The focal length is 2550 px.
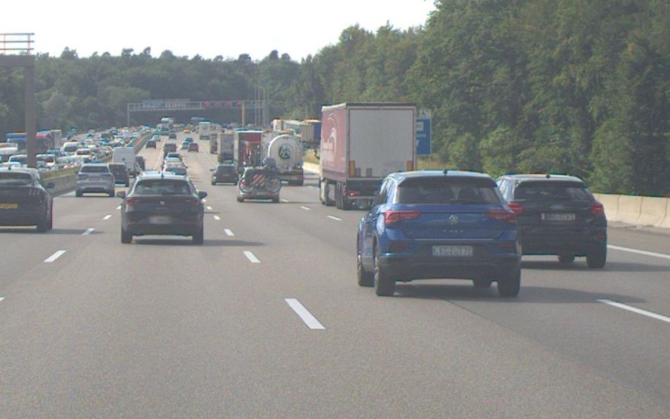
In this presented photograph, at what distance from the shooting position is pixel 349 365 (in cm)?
2014

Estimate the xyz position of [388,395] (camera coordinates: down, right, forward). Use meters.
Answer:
(1.27, 0.36, 17.47)

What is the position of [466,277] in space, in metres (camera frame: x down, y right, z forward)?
(0.78, 1.52, 29.73)

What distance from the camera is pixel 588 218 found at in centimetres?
3938

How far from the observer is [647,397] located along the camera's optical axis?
17614 millimetres

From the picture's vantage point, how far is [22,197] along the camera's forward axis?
198 ft

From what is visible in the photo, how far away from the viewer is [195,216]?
168ft

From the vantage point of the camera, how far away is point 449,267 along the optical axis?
97.5ft

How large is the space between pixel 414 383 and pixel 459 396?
1.05 m

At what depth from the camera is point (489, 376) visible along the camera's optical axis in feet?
62.7

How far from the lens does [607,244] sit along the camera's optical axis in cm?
3935

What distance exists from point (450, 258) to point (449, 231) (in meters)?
0.32

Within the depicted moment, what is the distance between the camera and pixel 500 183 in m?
30.2

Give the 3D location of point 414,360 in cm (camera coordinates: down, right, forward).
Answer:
(121, 65, 2067)
